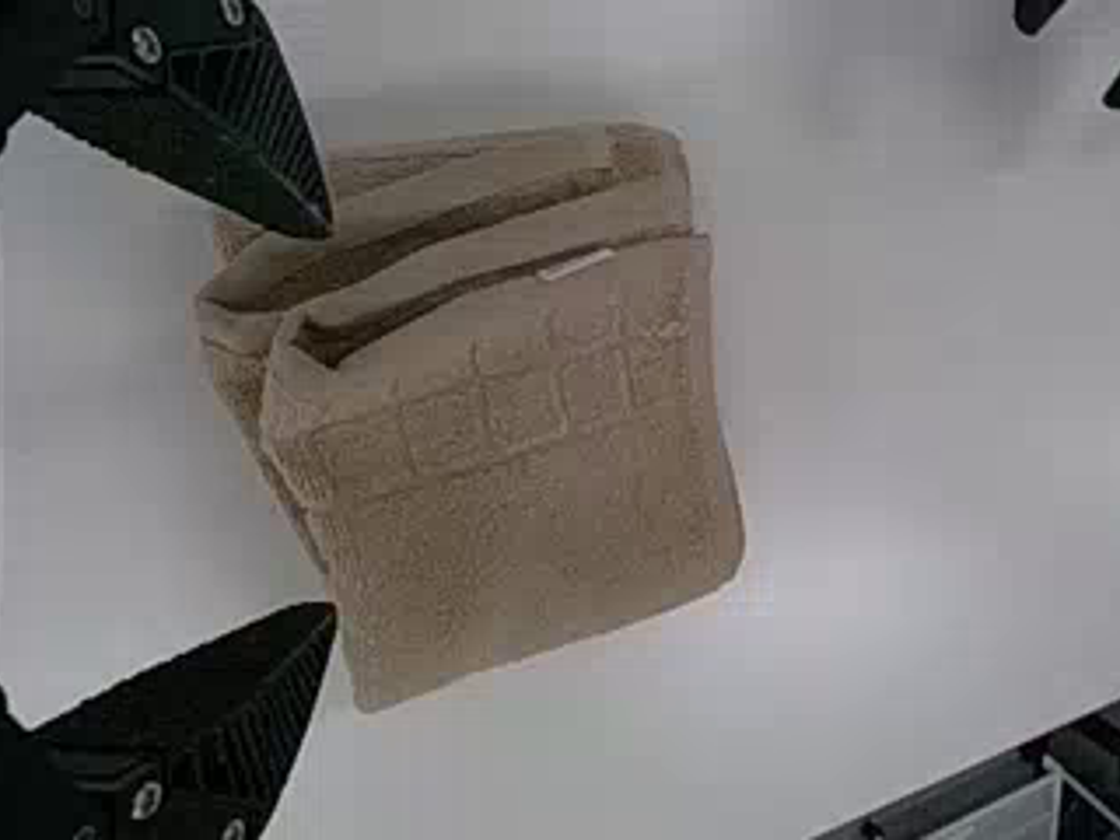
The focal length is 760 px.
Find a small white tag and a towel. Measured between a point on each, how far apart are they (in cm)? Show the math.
Small white tag: pixel (600, 253), depth ≈ 26.6 cm
Towel: pixel (456, 355), depth ≈ 25.9 cm
Gap in the image plane ≈ 6.1 cm
Depth gap = 26.6 − 25.9 = 0.7 cm
Straight-line distance = √(gap in the image plane² + depth gap²) = √(6.1² + 0.7²) = 6.1 cm
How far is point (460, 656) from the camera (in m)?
0.279
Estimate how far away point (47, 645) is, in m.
0.278
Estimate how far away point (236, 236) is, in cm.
24.6
